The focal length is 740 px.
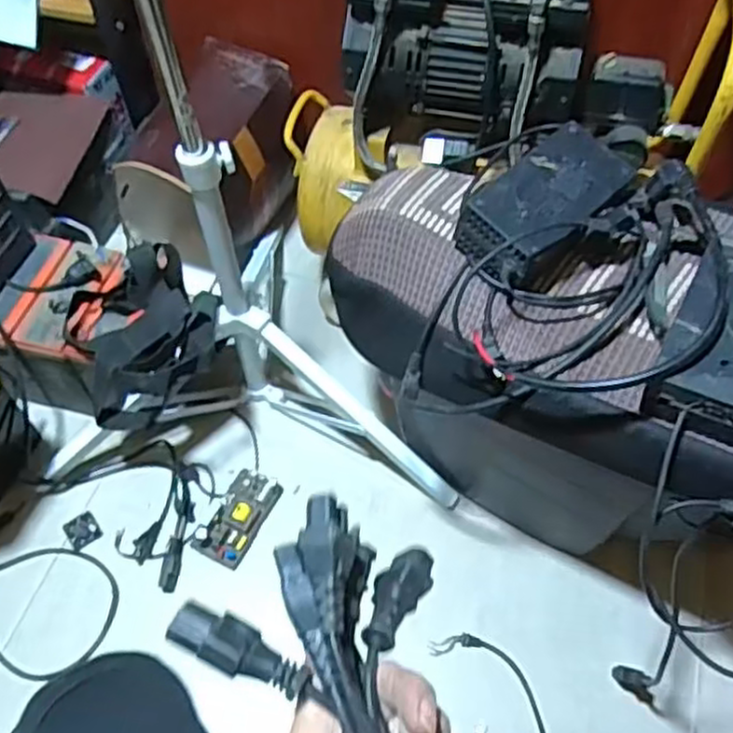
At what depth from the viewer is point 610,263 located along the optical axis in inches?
28.56

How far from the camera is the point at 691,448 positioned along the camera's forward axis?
61.3 cm

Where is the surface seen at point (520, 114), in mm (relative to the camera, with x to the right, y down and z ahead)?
(174, -284, 835)

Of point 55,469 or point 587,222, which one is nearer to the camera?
point 587,222

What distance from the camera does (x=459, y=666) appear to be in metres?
0.87

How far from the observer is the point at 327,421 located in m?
1.06

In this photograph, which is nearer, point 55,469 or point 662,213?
point 662,213

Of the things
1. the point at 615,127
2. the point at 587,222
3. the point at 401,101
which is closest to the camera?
the point at 587,222

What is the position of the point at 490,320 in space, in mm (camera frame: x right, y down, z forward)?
(117, -44, 699)

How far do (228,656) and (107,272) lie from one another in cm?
77.9

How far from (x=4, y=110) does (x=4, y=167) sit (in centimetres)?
13.2

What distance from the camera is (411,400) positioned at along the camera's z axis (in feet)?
2.42

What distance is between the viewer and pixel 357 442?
1034 mm

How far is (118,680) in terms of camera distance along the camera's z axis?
473mm

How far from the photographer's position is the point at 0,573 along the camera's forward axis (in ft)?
3.08

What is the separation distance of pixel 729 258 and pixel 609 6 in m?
0.46

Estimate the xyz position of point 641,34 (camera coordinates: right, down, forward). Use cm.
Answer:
(34.3, -41.4, 92.6)

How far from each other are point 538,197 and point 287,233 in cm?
64.4

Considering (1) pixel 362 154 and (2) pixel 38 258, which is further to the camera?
(2) pixel 38 258

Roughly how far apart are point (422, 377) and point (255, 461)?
0.37m

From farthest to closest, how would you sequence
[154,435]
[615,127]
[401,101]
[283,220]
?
[283,220], [154,435], [401,101], [615,127]

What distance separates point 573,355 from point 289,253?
2.209ft

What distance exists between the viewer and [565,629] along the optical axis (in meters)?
0.89
